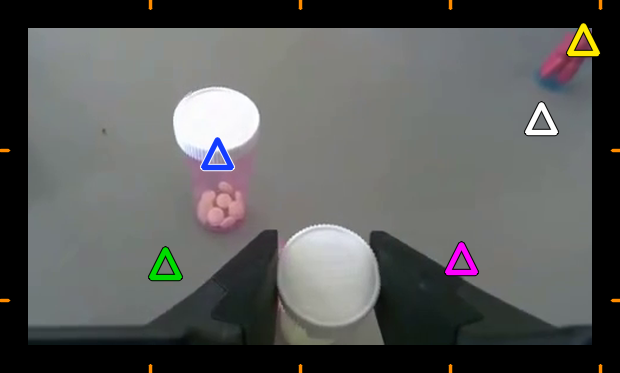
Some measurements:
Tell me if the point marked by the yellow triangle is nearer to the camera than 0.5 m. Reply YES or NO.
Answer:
YES
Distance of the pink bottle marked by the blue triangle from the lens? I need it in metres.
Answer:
0.107
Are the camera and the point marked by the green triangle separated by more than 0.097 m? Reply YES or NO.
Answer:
YES
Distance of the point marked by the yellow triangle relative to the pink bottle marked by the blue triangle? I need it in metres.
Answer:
0.233
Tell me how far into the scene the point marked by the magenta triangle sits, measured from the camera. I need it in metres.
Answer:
0.173
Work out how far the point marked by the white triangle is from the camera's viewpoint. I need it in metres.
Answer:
0.232
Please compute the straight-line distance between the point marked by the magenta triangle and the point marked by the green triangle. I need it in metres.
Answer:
0.126
